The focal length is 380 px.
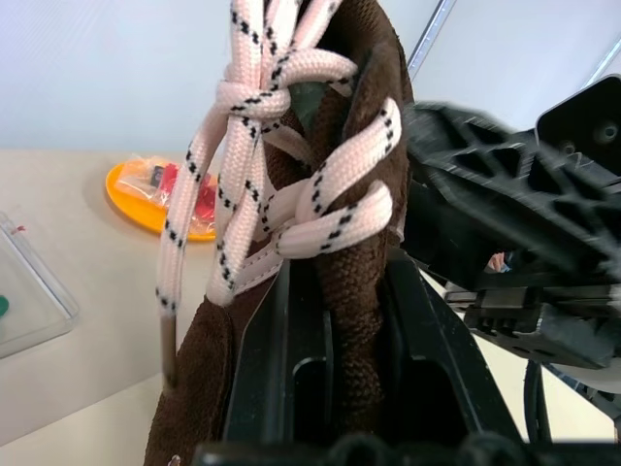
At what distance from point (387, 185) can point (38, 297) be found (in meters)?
0.352

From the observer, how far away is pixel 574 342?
0.316 feet

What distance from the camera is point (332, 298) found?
0.209ft

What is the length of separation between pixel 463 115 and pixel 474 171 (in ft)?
0.041

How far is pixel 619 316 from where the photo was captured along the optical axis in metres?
0.091

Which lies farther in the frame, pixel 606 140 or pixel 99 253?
pixel 99 253

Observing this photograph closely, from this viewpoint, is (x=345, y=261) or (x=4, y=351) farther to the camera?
(x=4, y=351)

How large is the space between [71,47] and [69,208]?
263 mm

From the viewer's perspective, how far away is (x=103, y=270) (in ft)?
1.229

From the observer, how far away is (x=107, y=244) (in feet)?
1.336

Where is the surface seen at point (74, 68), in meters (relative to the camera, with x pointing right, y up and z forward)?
(-0.342, 0.240, 0.546)

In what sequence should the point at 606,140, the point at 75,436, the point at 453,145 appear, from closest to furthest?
the point at 453,145, the point at 606,140, the point at 75,436

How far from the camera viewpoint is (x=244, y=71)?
66 millimetres

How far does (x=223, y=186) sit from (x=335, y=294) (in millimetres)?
28

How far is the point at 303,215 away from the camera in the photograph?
66 millimetres

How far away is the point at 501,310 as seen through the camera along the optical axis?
0.108 metres

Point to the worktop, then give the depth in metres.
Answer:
[88,263], 0.372 metres

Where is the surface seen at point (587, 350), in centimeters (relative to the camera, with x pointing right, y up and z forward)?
(7.1, -3.0, 9.7)

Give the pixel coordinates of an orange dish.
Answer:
(146, 204)
